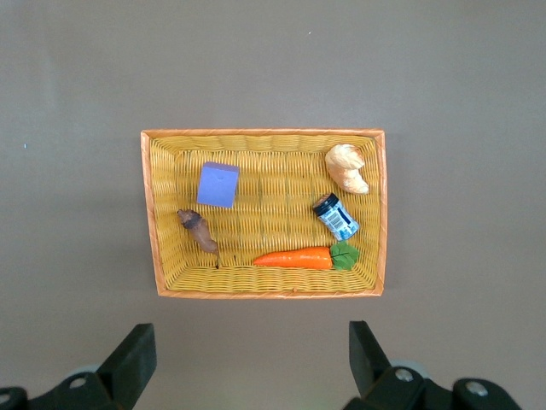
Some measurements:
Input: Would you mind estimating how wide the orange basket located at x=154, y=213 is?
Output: 39.6cm.
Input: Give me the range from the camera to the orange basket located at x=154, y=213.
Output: 54.2cm.
